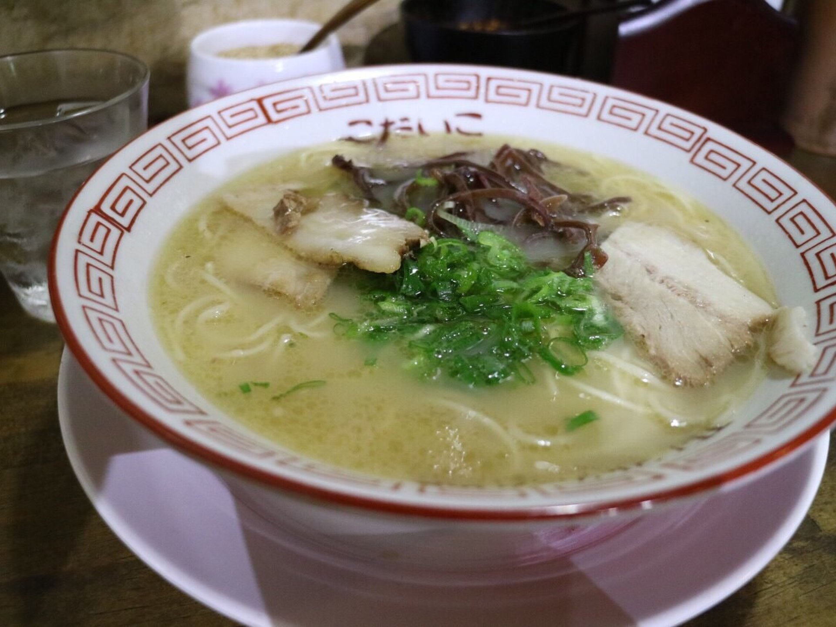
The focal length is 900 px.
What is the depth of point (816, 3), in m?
0.39
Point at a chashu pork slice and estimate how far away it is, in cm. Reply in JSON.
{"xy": [332, 227], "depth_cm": 29.2}
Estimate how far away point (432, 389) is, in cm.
25.1
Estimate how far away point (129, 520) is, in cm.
22.2
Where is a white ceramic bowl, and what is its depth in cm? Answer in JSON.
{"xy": [254, 71], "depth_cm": 35.7}
